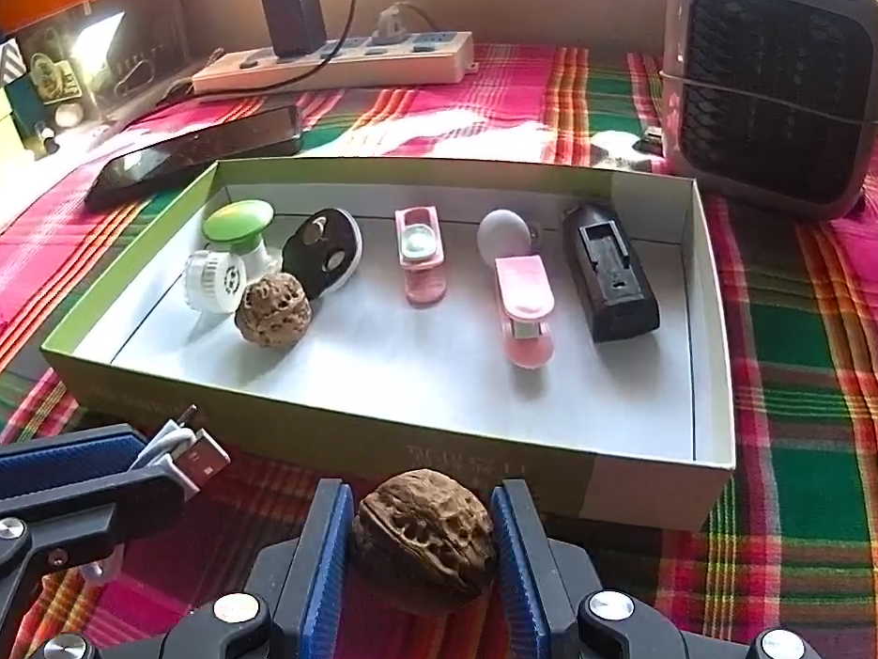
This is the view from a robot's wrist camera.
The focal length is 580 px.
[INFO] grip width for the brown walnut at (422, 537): 2.7 cm
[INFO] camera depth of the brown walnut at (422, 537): 10.4 cm
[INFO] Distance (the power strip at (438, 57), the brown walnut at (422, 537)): 40.2 cm
